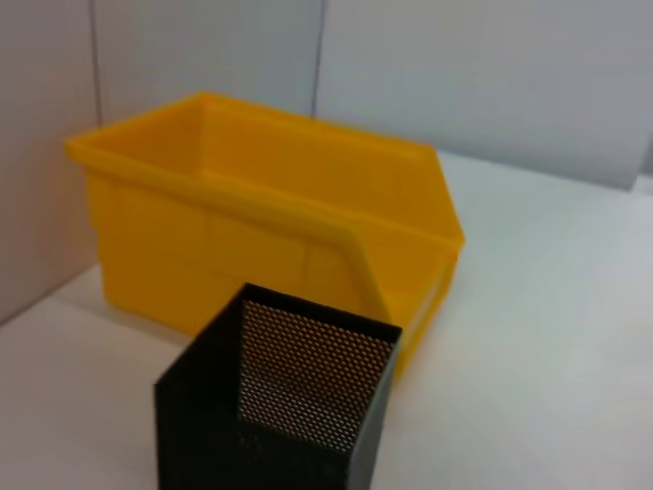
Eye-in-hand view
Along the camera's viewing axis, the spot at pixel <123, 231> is 14.8 inches out.
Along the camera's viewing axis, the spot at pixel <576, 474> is 13.2 inches out.
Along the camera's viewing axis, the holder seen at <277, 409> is 11.6 inches out.
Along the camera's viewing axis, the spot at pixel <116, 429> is 13.1 inches out.
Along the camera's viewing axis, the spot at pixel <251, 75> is 24.3 inches out.
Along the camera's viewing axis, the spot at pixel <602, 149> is 28.2 inches out.
